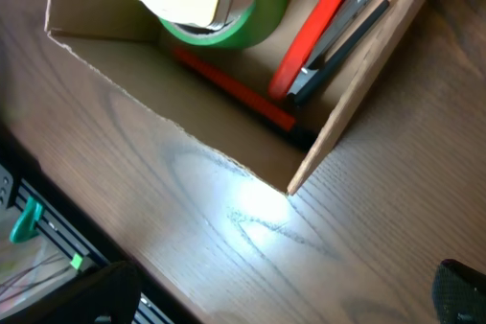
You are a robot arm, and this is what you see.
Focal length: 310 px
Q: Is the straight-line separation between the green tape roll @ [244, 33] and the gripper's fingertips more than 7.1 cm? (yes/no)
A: yes
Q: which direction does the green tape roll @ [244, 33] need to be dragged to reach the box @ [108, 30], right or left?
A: left
